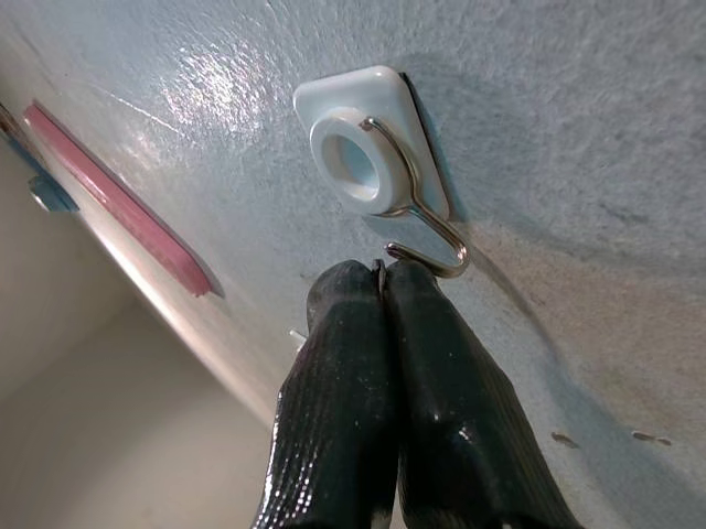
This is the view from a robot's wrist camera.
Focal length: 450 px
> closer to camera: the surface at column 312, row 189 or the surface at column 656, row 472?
For the surface at column 312, row 189 versus the surface at column 656, row 472, closer to the camera is the surface at column 656, row 472.
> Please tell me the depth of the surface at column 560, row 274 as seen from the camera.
From the lens, the surface at column 560, row 274 is about 3.8 in away.
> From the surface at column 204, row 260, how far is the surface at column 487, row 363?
The 3D distance between the surface at column 204, row 260 and the surface at column 487, row 363 comes to 13.6 in.
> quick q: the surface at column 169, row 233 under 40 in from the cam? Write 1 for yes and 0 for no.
1
